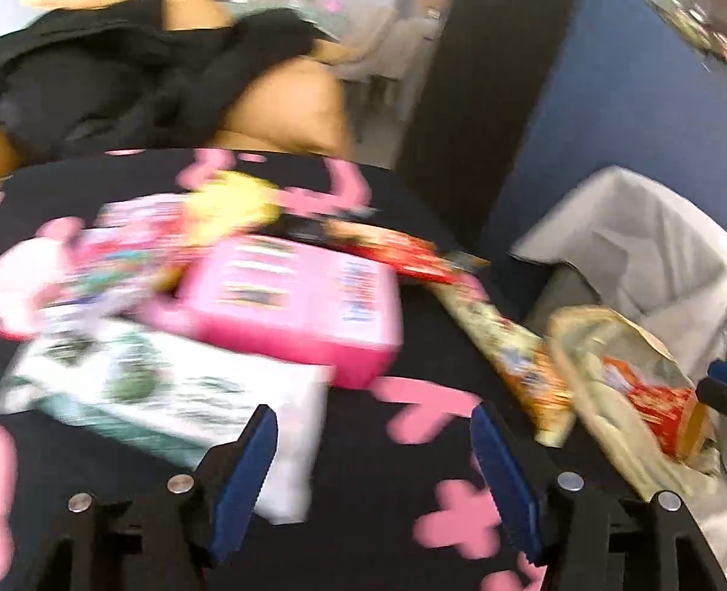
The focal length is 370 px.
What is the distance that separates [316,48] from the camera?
1.646 ft

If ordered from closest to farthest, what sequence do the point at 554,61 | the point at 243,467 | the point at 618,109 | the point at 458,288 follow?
the point at 243,467 < the point at 458,288 < the point at 554,61 < the point at 618,109

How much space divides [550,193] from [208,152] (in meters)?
0.464

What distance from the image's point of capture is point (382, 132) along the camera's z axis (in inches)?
95.18

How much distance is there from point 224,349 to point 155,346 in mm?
36

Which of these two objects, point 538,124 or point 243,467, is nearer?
point 243,467

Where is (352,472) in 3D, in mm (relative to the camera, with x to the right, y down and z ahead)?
(-6, 90, 171)

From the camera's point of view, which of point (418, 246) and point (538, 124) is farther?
point (538, 124)

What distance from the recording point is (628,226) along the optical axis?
0.415 m

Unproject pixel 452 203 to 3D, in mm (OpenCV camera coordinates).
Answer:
(151, -159, 607)

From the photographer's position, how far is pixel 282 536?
0.136 meters

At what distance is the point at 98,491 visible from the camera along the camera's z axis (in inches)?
4.69

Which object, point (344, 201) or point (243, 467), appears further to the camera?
point (344, 201)

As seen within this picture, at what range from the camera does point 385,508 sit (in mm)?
160

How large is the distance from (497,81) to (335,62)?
160.0cm

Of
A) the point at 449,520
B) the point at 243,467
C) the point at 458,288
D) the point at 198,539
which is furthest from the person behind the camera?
the point at 458,288

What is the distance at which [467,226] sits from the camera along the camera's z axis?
0.555 metres

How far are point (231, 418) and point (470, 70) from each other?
0.647 meters

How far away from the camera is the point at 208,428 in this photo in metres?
0.139

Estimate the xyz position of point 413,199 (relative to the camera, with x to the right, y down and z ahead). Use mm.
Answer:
(62, -122, 451)

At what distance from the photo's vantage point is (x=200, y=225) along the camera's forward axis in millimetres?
208

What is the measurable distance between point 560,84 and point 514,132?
0.323 ft

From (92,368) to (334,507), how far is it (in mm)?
134
